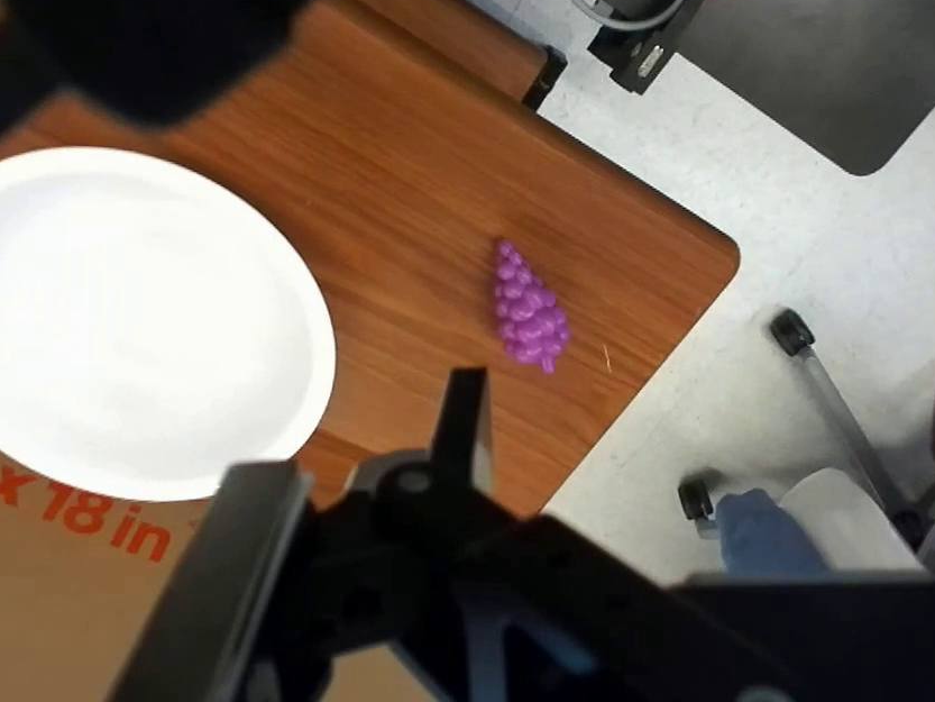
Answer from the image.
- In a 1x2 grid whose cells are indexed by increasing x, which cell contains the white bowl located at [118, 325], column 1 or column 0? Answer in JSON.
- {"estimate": "column 0"}
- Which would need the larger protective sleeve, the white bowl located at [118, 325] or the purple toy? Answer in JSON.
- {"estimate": "the white bowl"}
